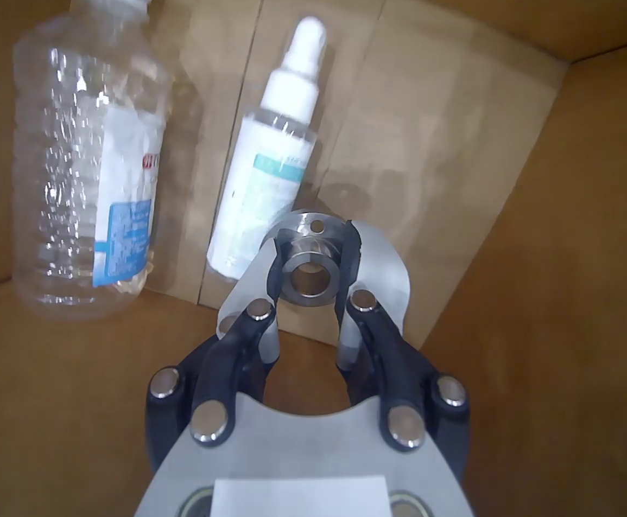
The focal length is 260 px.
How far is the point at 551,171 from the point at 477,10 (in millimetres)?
89

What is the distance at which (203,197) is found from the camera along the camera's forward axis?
0.167 m

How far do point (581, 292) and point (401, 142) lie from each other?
0.360 ft

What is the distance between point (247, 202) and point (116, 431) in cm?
12.6

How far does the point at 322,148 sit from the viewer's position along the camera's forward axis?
150 mm

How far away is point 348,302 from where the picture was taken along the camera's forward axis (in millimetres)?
86

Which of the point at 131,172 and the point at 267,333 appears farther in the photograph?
the point at 131,172

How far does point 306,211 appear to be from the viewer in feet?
0.406

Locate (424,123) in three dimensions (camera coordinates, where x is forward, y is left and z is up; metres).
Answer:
(0.140, -0.062, 0.076)

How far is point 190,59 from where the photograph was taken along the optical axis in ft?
0.446

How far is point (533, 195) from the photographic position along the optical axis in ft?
0.443

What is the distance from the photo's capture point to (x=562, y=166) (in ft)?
0.400

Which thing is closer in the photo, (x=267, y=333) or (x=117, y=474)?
(x=267, y=333)

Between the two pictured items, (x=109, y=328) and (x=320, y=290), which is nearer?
(x=320, y=290)

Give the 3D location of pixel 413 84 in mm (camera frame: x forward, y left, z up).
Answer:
(133, -54, 94)

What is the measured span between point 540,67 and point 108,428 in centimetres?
28.7

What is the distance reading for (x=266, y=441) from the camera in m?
0.057
